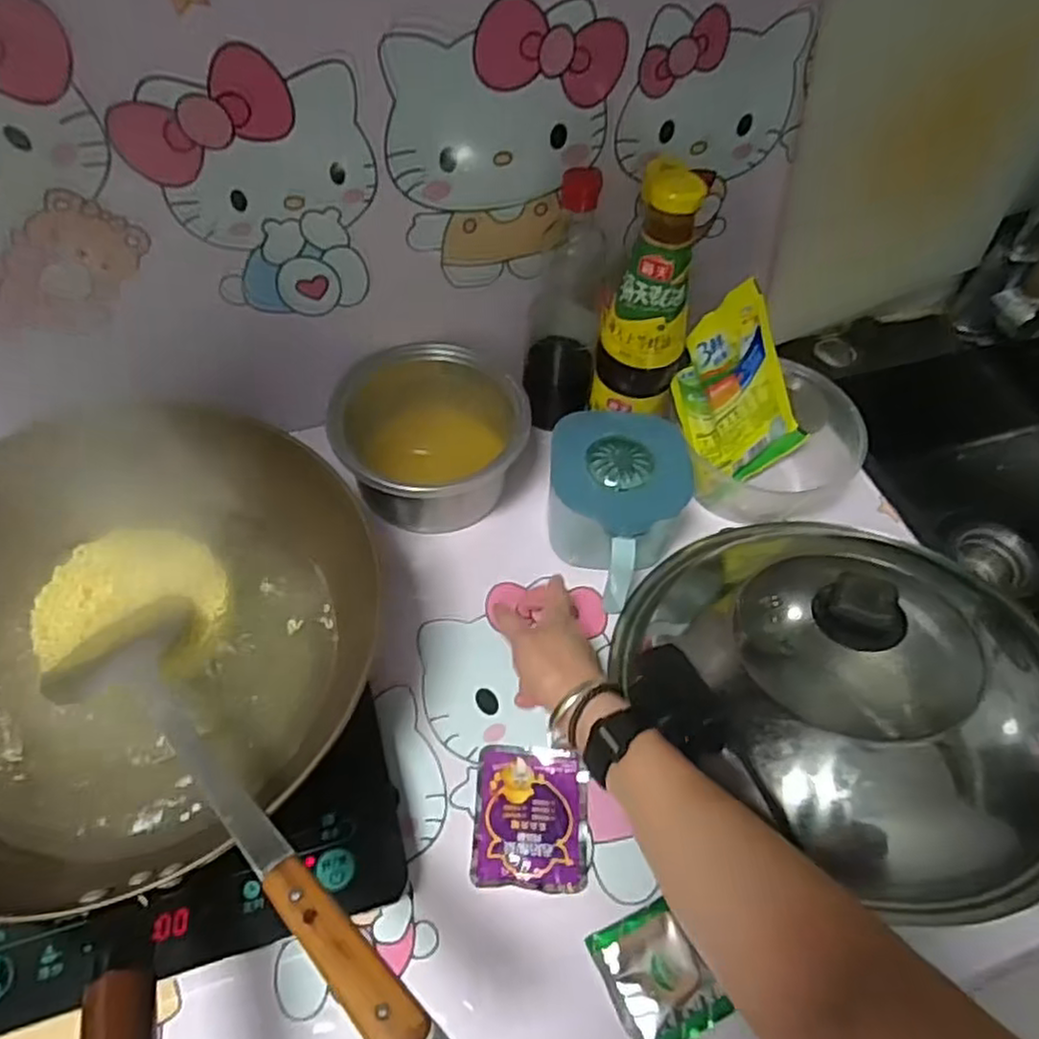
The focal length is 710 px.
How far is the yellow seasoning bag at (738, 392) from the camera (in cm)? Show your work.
Endpoints: (708, 312), (758, 475)
Actual size ≈ 15.0 cm
Size in pixels = √((758 - 708)² + (475 - 312)²) = 170 px
Depth = focal length · actual size / size in pixels = 710 · 15.0 / 170 = 62.6 cm
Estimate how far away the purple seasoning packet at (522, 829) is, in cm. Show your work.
Endpoints: (538, 748), (538, 892)
Actual size ≈ 9.8 cm
Size in pixels = 892 - 748 = 144 px
Depth = focal length · actual size / size in pixels = 710 · 9.8 / 144 = 48.3 cm
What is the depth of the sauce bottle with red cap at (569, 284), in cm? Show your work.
Endpoints: (587, 167), (549, 432)
Actual size ≈ 22.4 cm
Size in pixels = √((587 - 549)² + (432 - 167)²) = 268 px
Depth = focal length · actual size / size in pixels = 710 · 22.4 / 268 = 59.3 cm
